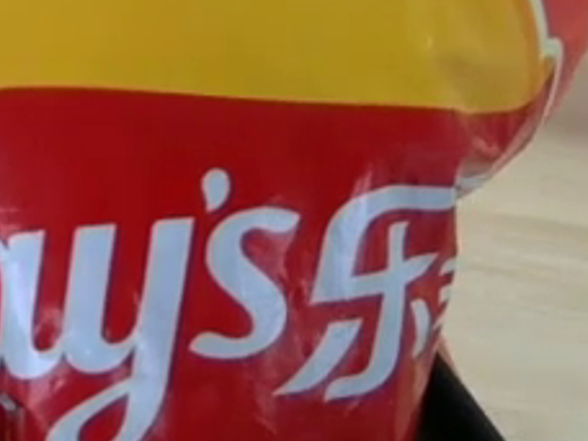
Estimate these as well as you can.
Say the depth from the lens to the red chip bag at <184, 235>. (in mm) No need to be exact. 66 mm
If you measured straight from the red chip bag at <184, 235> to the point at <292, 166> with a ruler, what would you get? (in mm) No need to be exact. 10 mm
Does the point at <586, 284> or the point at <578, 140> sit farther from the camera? the point at <578, 140>
